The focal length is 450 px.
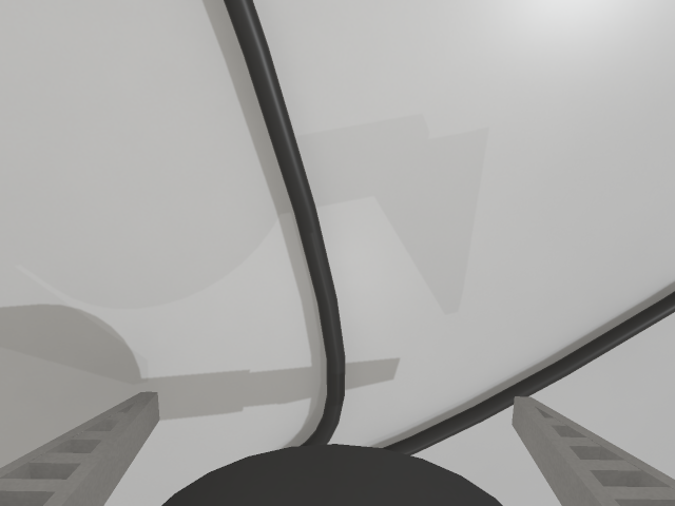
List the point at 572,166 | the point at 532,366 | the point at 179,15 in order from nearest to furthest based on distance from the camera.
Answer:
the point at 179,15, the point at 572,166, the point at 532,366

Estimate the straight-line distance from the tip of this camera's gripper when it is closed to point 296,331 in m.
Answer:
0.025

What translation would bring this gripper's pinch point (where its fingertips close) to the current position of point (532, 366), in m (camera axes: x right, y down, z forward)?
(0.071, -0.001, 0.041)

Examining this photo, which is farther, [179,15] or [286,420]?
[286,420]

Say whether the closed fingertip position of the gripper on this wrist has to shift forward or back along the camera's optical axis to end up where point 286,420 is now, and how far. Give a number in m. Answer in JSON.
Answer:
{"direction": "forward", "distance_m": 0.025}

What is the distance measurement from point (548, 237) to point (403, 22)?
0.080 m

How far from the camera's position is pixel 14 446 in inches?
5.05

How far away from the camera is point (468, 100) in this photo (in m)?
0.117

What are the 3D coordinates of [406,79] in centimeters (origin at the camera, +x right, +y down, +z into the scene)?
(1.7, -4.3, 11.1)

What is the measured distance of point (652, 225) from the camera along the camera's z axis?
149mm

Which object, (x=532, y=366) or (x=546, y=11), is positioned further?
(x=532, y=366)

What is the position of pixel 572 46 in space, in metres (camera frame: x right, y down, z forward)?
(0.062, -0.054, 0.118)

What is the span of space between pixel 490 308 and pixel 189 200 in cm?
10.0

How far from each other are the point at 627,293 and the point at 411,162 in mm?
99

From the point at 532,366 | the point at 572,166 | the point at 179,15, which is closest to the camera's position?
the point at 179,15

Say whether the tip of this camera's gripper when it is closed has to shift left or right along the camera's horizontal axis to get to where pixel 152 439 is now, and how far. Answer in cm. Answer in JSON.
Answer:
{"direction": "left", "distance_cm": 5.7}

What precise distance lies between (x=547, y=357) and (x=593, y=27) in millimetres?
108

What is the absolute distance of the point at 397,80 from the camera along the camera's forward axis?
0.111 m

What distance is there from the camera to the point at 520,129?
0.406 ft

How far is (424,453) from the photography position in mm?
169

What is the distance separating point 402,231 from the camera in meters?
0.128

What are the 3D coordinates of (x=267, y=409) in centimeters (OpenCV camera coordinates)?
(-2.3, 5.0, 14.4)

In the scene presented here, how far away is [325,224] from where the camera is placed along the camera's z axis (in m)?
0.122

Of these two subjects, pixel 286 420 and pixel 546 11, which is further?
pixel 286 420

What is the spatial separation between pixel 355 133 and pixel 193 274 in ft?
0.186

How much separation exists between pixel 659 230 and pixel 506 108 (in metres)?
0.076

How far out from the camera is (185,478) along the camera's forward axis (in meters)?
0.147
